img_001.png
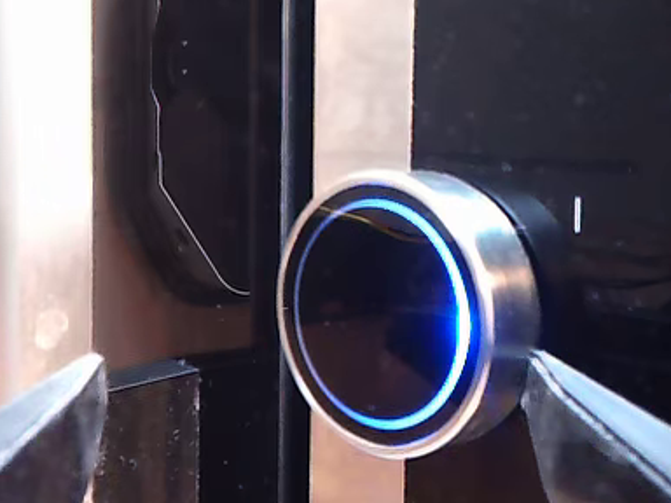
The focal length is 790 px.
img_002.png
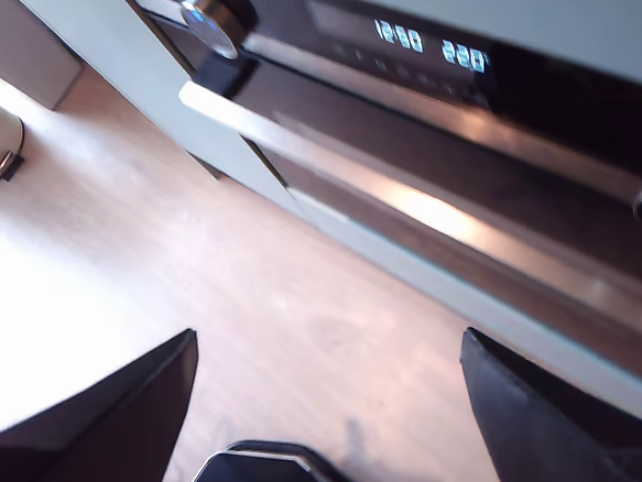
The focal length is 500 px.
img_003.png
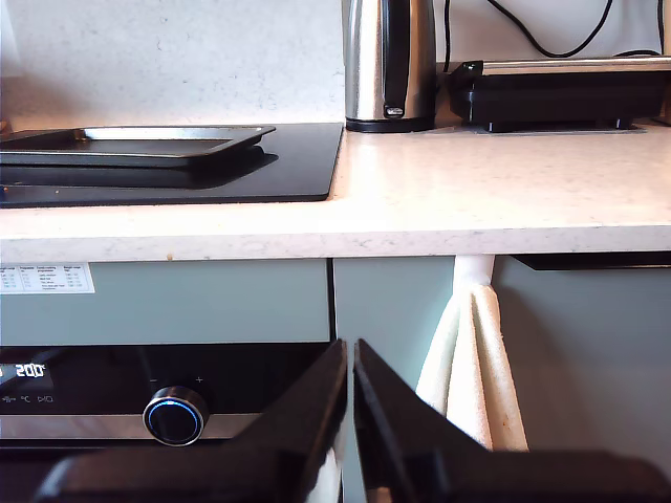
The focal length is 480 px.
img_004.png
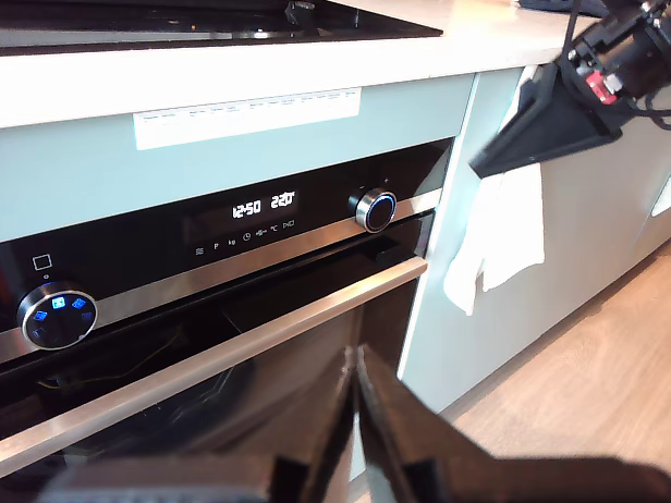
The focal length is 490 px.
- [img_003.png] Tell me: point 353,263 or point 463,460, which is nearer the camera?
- I'd say point 463,460.
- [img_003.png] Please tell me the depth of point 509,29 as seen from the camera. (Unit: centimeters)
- Looks like 96.8 centimeters.
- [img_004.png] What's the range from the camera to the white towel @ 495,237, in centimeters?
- That's 68.7 centimeters.
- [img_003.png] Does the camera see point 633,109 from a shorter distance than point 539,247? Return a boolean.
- False
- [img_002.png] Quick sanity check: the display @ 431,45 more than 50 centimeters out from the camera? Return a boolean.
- False
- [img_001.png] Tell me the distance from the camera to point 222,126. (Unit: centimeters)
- 18.4 centimeters or so.
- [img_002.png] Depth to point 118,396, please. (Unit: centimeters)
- Roughly 9.3 centimeters from the viewpoint.
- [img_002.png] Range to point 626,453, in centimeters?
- Point 626,453 sits about 7.4 centimeters away.
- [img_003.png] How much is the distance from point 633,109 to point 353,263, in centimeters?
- Somewhere around 62.4 centimeters.
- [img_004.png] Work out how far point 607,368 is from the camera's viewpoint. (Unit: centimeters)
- Around 139.1 centimeters.
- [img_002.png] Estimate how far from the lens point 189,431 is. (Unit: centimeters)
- I'd estimate 94.6 centimeters.
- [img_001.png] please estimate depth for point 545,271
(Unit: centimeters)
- I'd estimate 13.1 centimeters.
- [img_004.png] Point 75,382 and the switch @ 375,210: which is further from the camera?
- The farther one is the switch @ 375,210.
